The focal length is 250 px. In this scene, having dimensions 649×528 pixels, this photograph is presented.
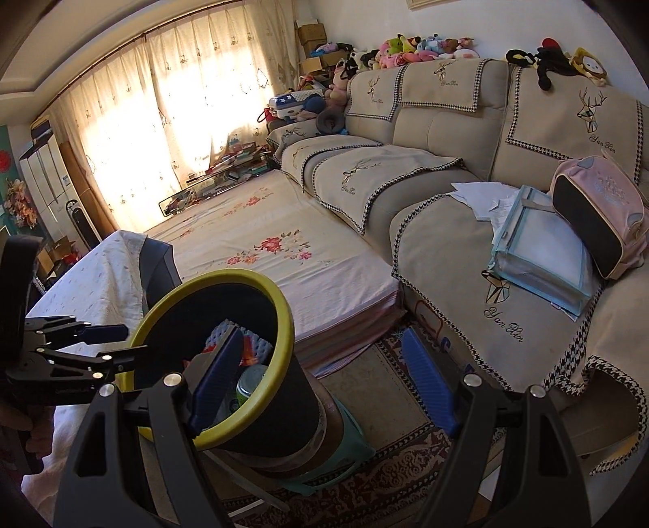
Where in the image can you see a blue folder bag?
(544, 252)

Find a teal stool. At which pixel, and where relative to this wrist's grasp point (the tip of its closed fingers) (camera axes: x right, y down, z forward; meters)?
(345, 455), offset (0.051, 0.391, 0.312)

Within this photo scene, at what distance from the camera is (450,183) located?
821mm

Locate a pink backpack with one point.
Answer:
(600, 215)

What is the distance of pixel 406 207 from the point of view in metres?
0.77

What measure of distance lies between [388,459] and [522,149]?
1186 mm

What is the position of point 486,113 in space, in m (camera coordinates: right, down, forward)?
(0.728, -0.673, 0.770)

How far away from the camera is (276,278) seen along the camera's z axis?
41.37 inches

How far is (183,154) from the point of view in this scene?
2.27 metres

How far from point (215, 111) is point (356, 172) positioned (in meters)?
2.14

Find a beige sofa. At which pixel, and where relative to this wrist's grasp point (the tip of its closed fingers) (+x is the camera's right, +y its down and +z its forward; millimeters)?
(446,134), offset (607, -673, 857)

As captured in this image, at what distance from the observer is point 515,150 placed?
2.227 feet

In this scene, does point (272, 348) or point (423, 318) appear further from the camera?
point (423, 318)

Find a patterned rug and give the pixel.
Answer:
(385, 487)

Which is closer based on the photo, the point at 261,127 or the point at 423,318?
the point at 423,318

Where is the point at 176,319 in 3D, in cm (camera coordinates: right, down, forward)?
(-21.0, 7.7, 31.0)

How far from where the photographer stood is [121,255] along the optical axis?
1.233 feet

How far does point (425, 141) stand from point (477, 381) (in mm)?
1364

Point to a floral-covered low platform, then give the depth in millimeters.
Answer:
[264,236], 1363 millimeters

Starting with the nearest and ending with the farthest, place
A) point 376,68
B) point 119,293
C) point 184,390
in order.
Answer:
point 184,390 → point 119,293 → point 376,68

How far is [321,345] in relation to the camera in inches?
32.85

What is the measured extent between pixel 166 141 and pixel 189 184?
0.59m

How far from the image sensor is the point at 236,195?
2061mm
